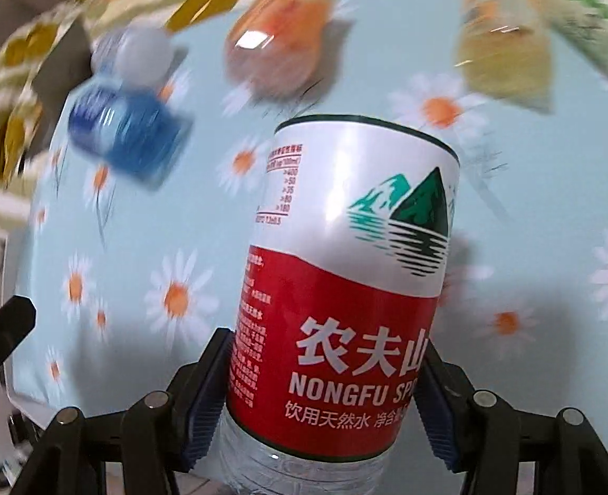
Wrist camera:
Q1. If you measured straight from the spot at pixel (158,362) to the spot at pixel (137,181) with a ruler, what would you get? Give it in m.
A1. 0.145

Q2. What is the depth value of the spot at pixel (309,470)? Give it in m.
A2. 0.074

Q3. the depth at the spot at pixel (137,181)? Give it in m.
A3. 0.240

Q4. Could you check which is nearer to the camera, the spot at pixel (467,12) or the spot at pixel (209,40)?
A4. spot at pixel (467,12)

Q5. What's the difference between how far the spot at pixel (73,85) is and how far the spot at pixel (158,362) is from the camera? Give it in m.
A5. 0.410

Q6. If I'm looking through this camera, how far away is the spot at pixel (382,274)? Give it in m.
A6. 0.074

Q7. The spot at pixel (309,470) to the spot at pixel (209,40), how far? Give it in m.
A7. 0.322

